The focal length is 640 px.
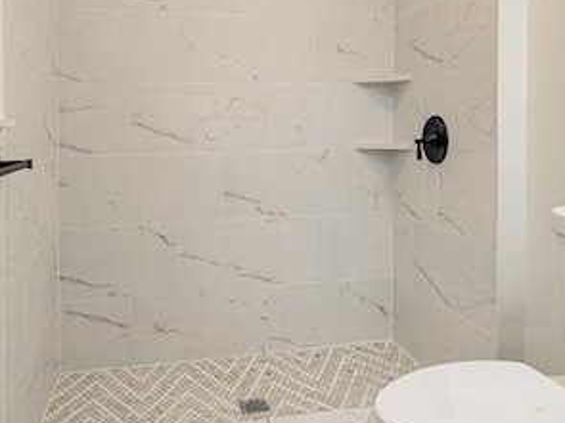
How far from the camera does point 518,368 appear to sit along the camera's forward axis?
5.08 feet

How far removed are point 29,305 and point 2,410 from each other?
43 centimetres

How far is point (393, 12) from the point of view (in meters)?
2.78

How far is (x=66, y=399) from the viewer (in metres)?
2.42

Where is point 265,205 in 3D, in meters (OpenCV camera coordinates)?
(-0.07, -0.03, 2.79)

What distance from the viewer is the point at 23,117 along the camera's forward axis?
191 cm

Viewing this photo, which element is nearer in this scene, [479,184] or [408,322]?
[479,184]

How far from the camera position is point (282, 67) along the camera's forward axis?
273 centimetres

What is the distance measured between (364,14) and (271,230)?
41.2 inches

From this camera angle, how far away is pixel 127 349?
2.72 meters

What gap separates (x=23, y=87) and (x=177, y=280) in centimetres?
112

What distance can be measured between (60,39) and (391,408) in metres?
1.95

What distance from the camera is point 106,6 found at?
8.38 feet

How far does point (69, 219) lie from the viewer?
2.63m

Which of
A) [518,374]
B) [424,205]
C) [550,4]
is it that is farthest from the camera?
[424,205]

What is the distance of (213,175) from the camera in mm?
2733

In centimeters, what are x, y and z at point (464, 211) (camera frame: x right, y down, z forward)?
(64, 0, 222)

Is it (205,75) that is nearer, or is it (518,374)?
(518,374)

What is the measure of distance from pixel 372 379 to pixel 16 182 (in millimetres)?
1519

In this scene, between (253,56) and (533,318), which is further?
(253,56)

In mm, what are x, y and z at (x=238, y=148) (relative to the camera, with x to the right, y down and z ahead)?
(-187, -276, 2735)

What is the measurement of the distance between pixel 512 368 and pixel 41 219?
1.59 metres

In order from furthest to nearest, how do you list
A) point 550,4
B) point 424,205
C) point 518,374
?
point 424,205
point 550,4
point 518,374
